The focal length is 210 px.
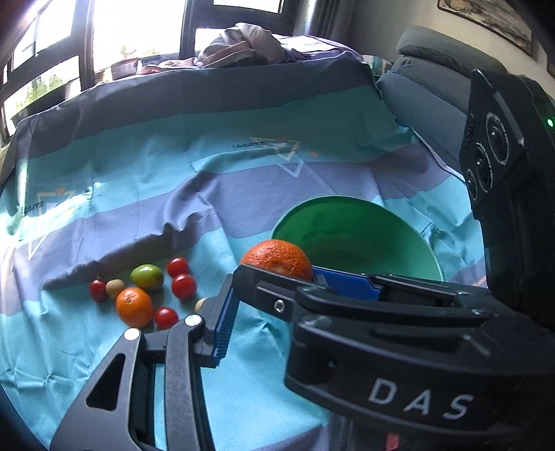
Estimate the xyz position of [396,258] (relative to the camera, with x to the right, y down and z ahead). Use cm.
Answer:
(15.5, 4.1, 24.7)

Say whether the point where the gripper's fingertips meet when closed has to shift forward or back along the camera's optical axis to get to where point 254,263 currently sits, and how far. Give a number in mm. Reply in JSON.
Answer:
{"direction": "back", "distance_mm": 22}

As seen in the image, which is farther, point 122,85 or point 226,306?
point 122,85

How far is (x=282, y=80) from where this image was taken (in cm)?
48.8

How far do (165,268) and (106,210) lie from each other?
7.50 inches

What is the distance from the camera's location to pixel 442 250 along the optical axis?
1.143 ft

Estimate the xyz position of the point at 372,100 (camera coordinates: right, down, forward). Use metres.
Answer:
(0.294, -0.399, 0.535)

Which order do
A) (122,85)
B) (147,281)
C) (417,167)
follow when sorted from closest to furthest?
(147,281)
(122,85)
(417,167)

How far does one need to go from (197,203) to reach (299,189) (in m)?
0.188

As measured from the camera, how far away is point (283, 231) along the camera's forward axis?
0.783ft

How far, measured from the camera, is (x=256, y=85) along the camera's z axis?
1.607ft

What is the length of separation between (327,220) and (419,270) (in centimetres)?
13.8

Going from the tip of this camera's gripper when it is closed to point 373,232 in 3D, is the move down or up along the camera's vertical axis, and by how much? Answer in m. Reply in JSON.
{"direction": "up", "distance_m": 0.028}

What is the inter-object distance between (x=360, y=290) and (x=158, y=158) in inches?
18.24

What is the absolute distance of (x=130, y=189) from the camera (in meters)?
0.335

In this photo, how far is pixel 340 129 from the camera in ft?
1.875

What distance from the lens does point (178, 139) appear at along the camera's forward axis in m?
0.443

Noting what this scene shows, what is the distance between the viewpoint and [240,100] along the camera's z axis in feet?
1.665

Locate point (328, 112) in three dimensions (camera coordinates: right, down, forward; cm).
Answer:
(14.9, -34.1, 55.9)

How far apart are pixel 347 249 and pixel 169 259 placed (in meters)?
0.242

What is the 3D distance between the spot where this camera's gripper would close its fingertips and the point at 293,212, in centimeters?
12.2

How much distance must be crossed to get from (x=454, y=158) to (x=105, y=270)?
859mm

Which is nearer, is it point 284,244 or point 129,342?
point 129,342

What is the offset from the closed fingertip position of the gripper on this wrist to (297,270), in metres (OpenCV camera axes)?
(0.010, -0.012, -0.023)

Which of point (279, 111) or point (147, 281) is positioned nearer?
point (147, 281)

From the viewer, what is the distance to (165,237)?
24.8cm

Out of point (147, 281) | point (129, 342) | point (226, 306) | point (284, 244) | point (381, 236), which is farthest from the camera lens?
point (381, 236)
